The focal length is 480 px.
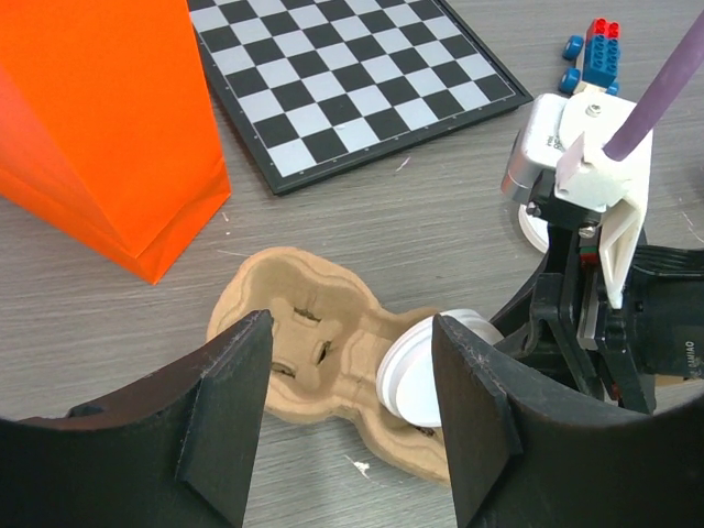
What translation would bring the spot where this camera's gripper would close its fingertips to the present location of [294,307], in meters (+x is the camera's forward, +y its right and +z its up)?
(0.206, -0.042, -0.014)

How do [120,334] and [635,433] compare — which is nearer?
[635,433]

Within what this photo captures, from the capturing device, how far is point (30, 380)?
1.167ft

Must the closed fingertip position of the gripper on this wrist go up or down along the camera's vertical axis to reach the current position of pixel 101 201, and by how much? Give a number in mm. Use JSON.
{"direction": "up", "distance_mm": 57}

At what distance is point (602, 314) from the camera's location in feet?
0.61

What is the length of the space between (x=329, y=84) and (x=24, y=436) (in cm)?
50.2

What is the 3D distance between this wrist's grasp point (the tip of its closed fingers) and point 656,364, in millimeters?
142

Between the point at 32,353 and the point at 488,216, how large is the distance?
414mm

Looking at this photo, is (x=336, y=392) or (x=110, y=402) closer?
(x=110, y=402)

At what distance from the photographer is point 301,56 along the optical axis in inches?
20.36

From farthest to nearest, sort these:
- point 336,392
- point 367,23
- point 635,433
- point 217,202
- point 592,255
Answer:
1. point 367,23
2. point 217,202
3. point 336,392
4. point 592,255
5. point 635,433

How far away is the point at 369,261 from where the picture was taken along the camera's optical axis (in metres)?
0.43

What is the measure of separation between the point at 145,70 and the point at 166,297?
19.1 cm

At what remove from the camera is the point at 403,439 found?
29.5 cm

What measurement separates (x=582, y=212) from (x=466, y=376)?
97 millimetres

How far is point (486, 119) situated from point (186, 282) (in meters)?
0.36

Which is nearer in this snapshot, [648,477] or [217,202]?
[648,477]

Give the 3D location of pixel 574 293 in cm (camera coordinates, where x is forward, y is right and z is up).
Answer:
(19.4, 9.2, -1.2)

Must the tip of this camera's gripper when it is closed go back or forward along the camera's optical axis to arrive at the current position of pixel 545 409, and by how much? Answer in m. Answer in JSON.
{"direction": "back", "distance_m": 0.077}

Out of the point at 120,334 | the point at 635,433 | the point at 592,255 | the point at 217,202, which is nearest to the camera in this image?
the point at 635,433

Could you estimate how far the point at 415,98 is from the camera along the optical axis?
507 millimetres

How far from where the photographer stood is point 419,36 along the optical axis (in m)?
0.56

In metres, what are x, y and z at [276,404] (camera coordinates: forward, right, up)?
(0.298, -0.047, -0.088)

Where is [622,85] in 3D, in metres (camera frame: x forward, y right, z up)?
(0.590, 0.341, 0.225)

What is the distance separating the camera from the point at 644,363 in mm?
200

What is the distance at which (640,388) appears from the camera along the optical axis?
0.20 meters

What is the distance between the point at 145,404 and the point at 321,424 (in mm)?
305
